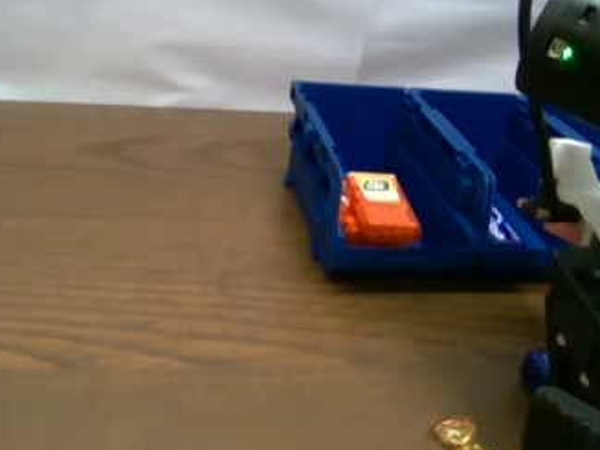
[request] Tell me the distance between the camera and the surface at column 166, row 221. Use cm.
[reply] It's about 43.6 cm away.
[request] Not the pixel distance, the real one: how far is the surface at column 195, row 4 from the surface at column 556, row 76? Use cm.
[reply] 40.3 cm
[request] Of the two, the surface at column 483, row 54 and the surface at column 538, row 331, which one is farther back?
[reply] The surface at column 483, row 54 is more distant.
[request] Is the surface at column 520, row 278 or the surface at column 556, row 76 the nearer one?
[reply] It looks like the surface at column 556, row 76 is nearer.
